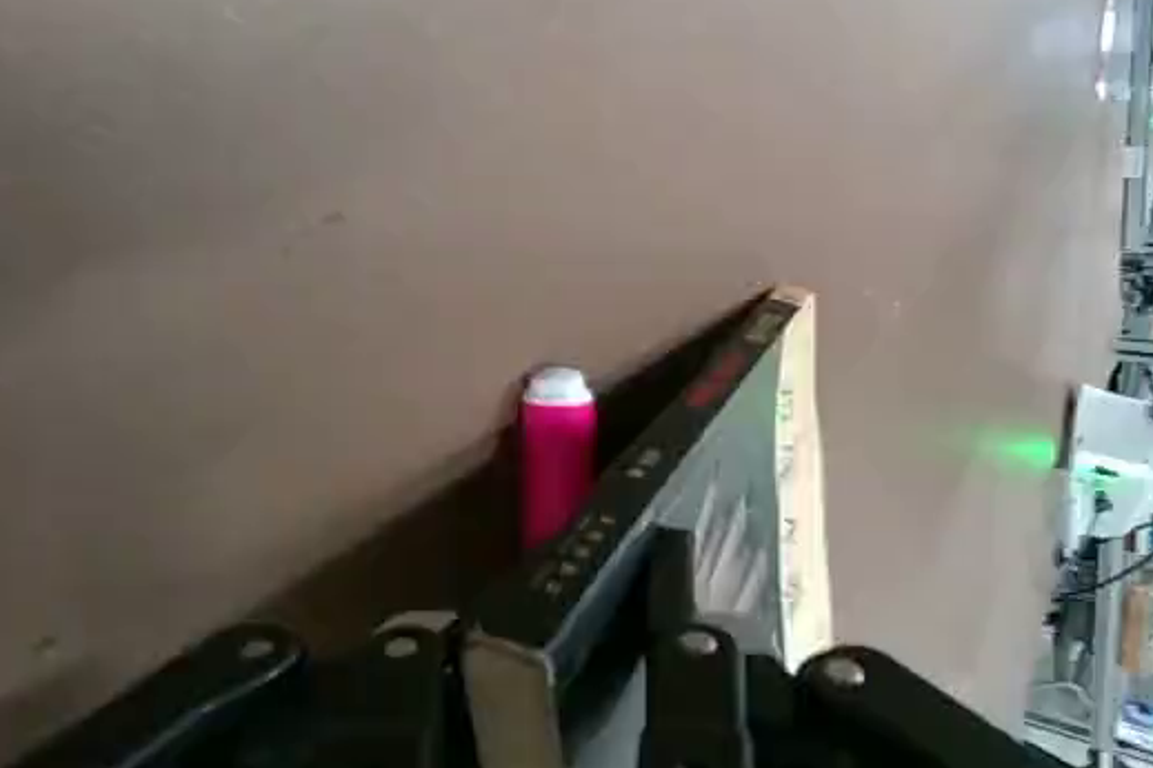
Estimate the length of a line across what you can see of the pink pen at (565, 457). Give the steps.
Physical span ~ 1.5 cm
Edges: (523, 457), (592, 457)
Span in pixels = 592 - 523 = 69 px
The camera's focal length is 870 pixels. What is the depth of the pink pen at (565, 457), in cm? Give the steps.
Depth = focal length * physical span / span in pixels = 870 * 1.5 / 69 = 18.9 cm
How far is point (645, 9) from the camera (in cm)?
22.2
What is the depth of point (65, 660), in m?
0.115
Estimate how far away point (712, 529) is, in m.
0.206
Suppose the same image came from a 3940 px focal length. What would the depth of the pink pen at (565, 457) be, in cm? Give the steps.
Depth = focal length * physical span / span in pixels = 3940 * 1.5 / 69 = 85.7 cm
